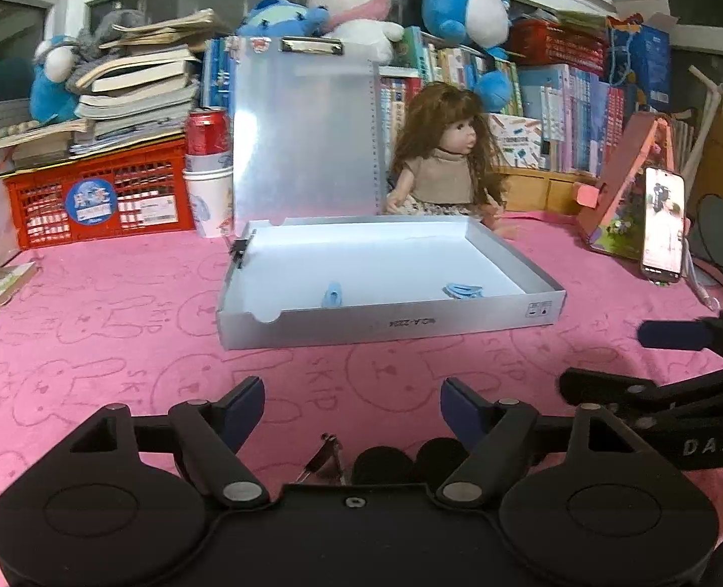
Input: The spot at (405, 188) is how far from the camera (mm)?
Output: 555 millimetres.
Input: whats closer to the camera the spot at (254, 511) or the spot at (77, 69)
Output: The spot at (254, 511).
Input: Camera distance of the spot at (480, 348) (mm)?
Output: 295 millimetres.
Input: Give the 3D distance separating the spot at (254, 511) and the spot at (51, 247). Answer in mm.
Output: 688 millimetres.
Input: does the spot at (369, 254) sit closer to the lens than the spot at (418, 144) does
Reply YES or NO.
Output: YES.
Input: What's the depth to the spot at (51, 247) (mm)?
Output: 485 millimetres.
